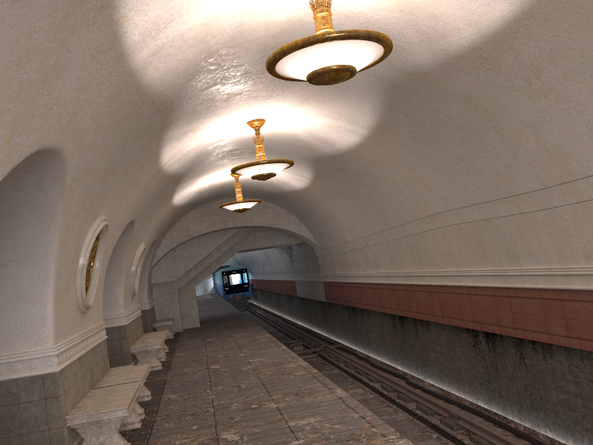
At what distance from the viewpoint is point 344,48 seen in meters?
4.44

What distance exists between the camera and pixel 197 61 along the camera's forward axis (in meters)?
5.97

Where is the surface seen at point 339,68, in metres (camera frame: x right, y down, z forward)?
(0.33, -1.17, 4.59)

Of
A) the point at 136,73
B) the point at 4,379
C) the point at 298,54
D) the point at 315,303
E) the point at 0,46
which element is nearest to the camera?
the point at 0,46

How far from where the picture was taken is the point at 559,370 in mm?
7486

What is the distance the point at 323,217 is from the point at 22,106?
13.0m

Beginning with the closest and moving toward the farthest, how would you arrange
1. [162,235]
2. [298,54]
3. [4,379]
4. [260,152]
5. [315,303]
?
[298,54] → [4,379] → [260,152] → [162,235] → [315,303]

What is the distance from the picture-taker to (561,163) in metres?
6.34

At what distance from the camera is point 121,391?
23.2 feet

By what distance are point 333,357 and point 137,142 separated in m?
11.0

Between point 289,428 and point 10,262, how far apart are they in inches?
129

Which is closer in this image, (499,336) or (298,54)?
(298,54)

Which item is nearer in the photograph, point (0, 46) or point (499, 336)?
point (0, 46)

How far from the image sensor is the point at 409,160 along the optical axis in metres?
9.34

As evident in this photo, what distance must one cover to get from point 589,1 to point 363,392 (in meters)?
9.55

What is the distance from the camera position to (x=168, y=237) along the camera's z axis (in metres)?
18.5

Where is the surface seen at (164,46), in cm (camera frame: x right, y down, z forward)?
(-112, -149, 510)

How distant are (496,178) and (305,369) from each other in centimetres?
426

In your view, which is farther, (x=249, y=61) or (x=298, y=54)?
(x=249, y=61)

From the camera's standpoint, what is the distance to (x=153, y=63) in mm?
5282

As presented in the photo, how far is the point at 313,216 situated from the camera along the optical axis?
17304mm

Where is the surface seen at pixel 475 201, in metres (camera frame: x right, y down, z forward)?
(2.49, -0.29, 8.43)

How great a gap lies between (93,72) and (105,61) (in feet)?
0.42
